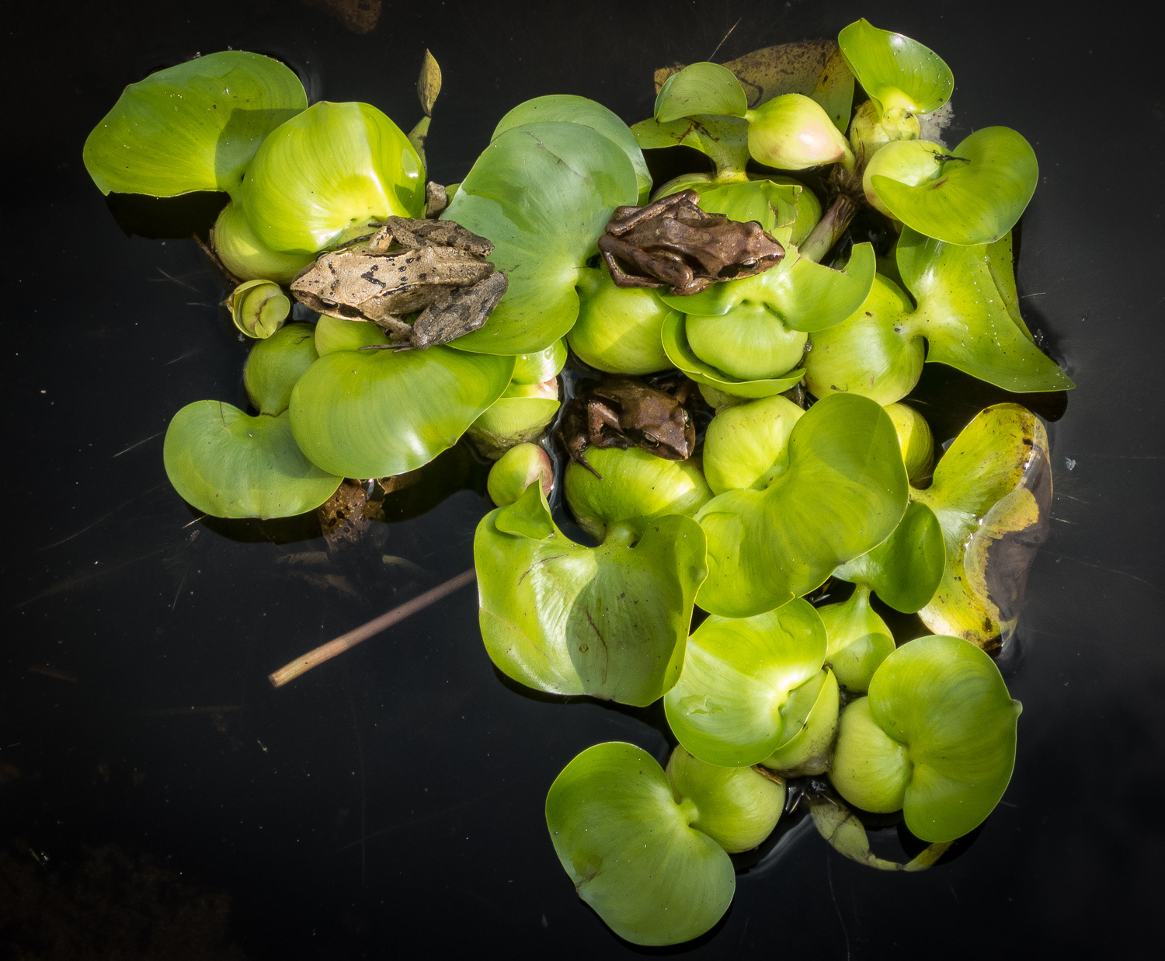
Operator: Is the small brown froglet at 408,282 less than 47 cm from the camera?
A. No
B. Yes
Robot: B
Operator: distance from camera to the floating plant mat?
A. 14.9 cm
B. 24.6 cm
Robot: B
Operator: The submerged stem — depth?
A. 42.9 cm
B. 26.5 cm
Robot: B
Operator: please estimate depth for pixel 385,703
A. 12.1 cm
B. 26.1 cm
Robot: B
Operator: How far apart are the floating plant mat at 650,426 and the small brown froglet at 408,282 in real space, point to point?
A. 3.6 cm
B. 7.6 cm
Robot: B
